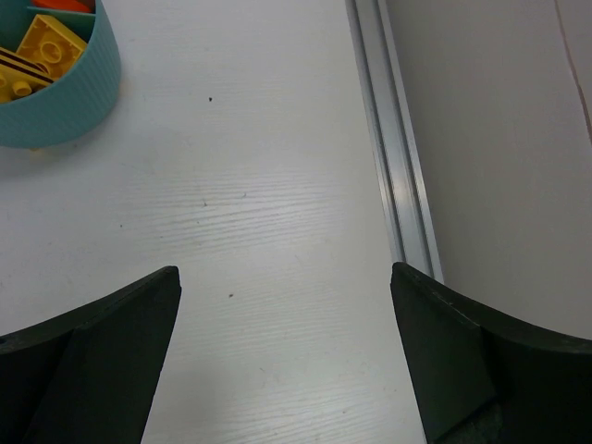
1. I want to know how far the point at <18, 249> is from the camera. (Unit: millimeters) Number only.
298
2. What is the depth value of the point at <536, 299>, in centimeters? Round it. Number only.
31
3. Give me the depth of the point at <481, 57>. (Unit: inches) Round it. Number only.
13
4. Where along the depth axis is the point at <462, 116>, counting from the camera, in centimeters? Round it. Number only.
37
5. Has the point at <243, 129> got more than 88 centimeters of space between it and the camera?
no
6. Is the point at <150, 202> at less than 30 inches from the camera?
yes
